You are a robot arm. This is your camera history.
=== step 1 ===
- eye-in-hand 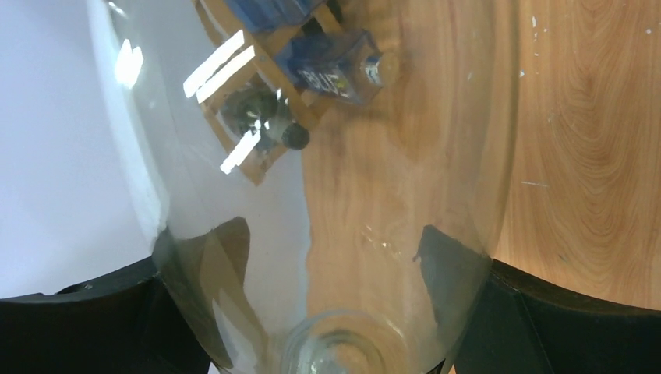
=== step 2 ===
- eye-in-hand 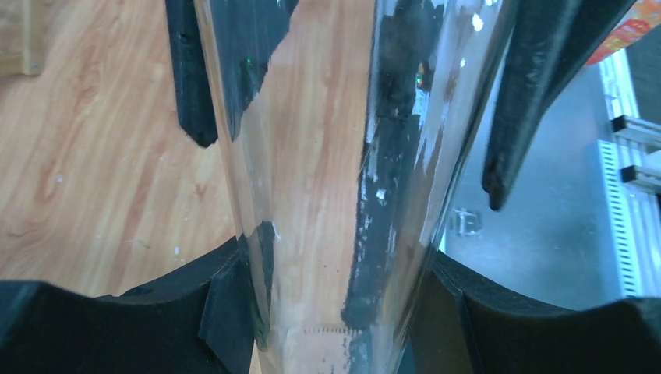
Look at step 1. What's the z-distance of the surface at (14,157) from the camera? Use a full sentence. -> The image puts the surface at (14,157) at a depth of 507 mm.
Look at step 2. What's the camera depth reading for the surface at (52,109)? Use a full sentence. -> The distance from the camera to the surface at (52,109) is 393 mm.
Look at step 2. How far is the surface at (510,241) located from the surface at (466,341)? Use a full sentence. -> Going straight from the surface at (510,241) to the surface at (466,341) covers 520 mm.
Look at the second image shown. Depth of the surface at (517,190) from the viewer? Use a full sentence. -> The camera sees the surface at (517,190) at a depth of 556 mm.
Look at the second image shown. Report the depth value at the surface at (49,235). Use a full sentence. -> From where the picture was taken, the surface at (49,235) is about 357 mm away.
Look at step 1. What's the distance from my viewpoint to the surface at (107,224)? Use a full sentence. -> The image puts the surface at (107,224) at a depth of 567 mm.
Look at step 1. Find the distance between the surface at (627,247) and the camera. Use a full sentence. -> The surface at (627,247) is at a depth of 231 mm.
